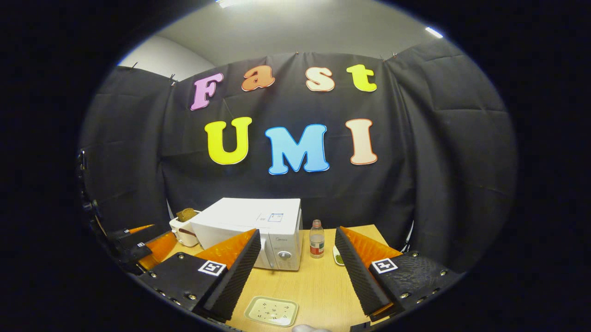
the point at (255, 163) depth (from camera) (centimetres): 84
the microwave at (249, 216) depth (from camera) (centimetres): 49
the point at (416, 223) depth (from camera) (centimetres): 60
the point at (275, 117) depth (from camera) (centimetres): 81
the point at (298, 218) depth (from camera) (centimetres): 53
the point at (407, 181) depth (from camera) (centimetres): 71
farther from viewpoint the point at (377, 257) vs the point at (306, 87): point at (306, 87)
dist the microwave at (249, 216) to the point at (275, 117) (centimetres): 62
